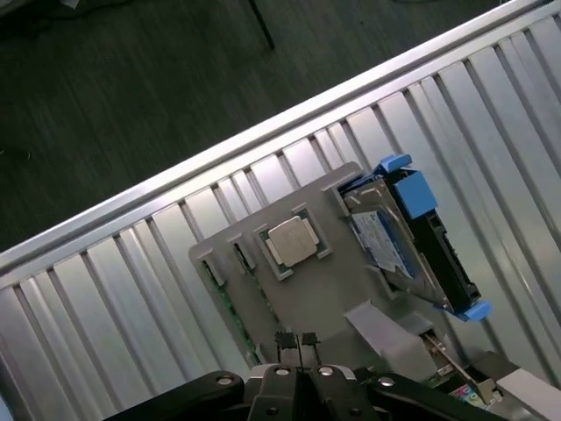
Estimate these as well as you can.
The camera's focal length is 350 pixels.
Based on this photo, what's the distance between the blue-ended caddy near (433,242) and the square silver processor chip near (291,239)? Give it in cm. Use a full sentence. The estimated distance from the square silver processor chip near (291,239) to the blue-ended caddy near (433,242) is 15.9 centimetres.
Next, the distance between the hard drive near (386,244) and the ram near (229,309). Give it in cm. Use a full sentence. The ram near (229,309) lies at a distance from the hard drive near (386,244) of about 16.7 centimetres.
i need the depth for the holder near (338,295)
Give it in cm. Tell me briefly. The holder near (338,295) is at a depth of 37.0 centimetres.
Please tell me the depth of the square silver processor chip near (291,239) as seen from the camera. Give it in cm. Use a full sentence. The z-distance from the camera to the square silver processor chip near (291,239) is 35.7 centimetres.
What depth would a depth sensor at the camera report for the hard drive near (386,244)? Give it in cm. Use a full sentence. The distance between the lens and the hard drive near (386,244) is 28.4 centimetres.
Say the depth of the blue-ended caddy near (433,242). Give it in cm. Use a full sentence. The camera depth at the blue-ended caddy near (433,242) is 22.6 centimetres.
